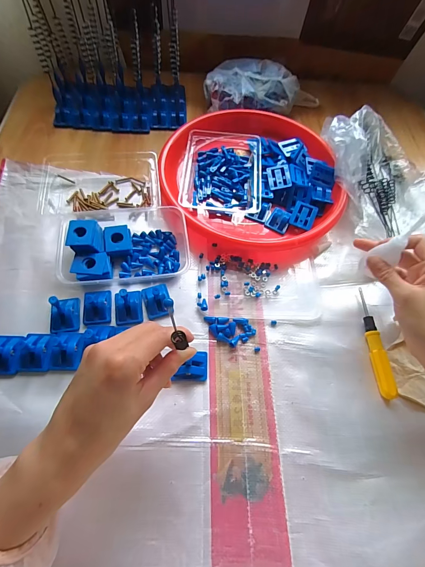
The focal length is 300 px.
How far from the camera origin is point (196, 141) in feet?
1.69

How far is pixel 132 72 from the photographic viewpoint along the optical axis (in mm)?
579

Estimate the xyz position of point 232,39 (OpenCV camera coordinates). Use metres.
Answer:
(0.042, -0.520, 0.636)

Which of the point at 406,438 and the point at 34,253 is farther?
the point at 34,253

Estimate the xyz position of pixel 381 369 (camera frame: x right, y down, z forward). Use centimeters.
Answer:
(20.5, 10.5, 36.3)

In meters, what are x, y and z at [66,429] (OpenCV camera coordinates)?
(-0.105, 0.105, 0.216)

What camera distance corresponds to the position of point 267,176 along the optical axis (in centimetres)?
49.0

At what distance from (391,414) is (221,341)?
8.47 inches

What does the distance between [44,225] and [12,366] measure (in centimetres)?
20.6

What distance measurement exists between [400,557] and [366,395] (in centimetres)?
14.7

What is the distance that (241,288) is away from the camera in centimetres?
41.6

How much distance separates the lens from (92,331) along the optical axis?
1.222 feet

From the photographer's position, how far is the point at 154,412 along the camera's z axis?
33.3 cm

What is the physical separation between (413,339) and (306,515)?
0.21 metres

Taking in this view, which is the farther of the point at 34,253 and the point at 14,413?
the point at 34,253

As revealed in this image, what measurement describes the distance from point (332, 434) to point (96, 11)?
72.2 cm

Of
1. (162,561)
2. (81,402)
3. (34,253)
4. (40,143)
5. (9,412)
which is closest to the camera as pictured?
(81,402)

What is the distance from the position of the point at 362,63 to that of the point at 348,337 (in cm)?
65.1

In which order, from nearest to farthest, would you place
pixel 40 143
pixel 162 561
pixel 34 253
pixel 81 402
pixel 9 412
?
1. pixel 81 402
2. pixel 162 561
3. pixel 9 412
4. pixel 34 253
5. pixel 40 143

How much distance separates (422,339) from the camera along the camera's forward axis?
30.6 cm

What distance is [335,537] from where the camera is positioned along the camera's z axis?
0.959 ft

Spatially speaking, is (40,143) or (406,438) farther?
(40,143)

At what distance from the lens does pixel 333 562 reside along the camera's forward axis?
0.28 metres
